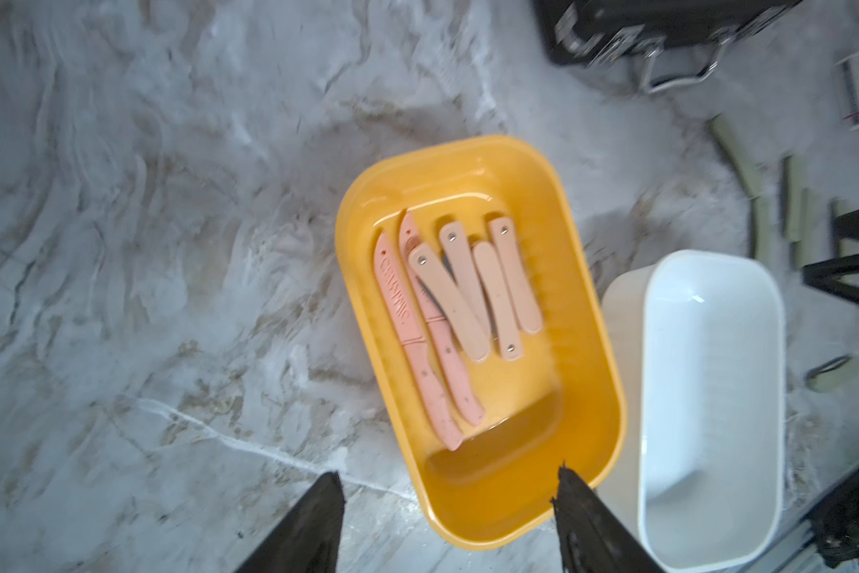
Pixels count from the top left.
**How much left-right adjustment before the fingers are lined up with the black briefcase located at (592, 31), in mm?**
right by 118 millimeters

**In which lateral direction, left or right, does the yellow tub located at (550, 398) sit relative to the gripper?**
right

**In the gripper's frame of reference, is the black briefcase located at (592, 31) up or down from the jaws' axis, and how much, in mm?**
up by 154 millimeters

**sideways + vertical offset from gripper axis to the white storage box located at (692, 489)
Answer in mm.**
right by 256 millimeters, down by 231 millimeters

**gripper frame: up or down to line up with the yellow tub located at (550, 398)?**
down

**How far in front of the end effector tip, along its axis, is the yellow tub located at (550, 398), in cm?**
16.6 centimeters

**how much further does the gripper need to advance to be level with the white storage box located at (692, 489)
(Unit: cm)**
16.0 centimeters

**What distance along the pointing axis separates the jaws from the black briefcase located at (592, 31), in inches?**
10.8 inches

